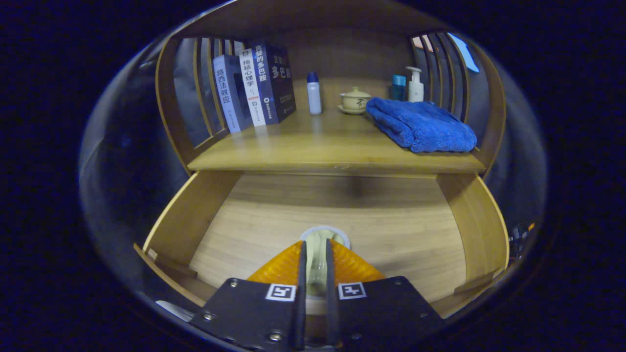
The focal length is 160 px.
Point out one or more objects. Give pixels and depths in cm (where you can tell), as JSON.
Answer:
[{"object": "small pale cup", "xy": [324, 239]}, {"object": "counter", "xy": [323, 142], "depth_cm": 24.1}, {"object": "open drawer", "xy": [342, 215], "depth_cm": 27.1}]

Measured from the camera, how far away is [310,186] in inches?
13.35

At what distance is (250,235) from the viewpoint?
0.25m

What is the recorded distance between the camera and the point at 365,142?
23.0 cm

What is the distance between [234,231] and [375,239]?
9.66 inches

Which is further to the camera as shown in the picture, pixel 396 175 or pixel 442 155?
pixel 396 175

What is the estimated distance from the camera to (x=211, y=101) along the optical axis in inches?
10.04

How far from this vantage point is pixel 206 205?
0.26 meters

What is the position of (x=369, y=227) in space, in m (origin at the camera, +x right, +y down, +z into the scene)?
(0.087, 0.084, 0.246)

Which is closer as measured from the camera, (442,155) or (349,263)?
(349,263)

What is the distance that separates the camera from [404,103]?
0.815ft

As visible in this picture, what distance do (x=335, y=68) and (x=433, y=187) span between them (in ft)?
1.48

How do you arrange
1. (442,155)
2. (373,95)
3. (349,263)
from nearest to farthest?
(349,263), (442,155), (373,95)

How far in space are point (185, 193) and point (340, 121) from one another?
351 millimetres

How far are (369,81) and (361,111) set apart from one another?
0.516 ft

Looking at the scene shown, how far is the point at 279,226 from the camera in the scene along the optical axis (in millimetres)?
262

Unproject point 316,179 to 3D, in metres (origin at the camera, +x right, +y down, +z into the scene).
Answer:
(0.000, -0.007, 0.353)

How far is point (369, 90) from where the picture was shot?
38.5cm
